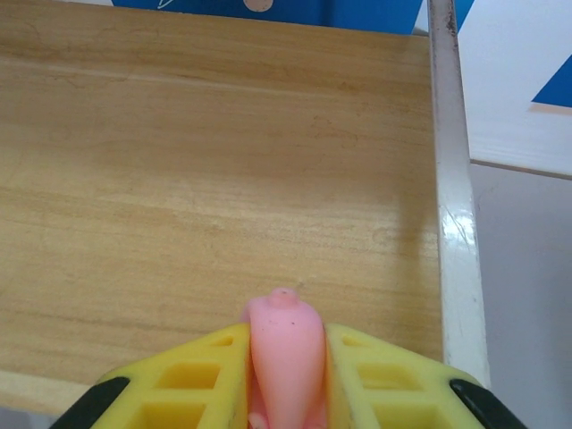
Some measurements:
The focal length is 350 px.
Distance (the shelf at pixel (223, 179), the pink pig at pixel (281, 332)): 8.2 centimeters.
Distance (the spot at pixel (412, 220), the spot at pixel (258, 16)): 37.2 centimeters.
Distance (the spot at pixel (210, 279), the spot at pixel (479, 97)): 46.4 centimeters.
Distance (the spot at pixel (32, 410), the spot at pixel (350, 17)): 43.1 centimeters.
